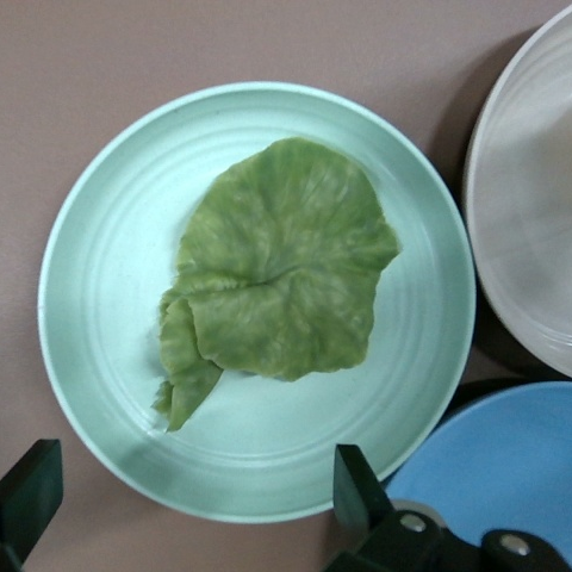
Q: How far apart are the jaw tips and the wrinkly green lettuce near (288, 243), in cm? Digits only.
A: 10.8
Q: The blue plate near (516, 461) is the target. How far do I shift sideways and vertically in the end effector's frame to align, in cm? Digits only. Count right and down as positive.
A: [17.4, 4.3]
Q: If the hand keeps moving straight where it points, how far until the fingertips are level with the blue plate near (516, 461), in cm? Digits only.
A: 9.2
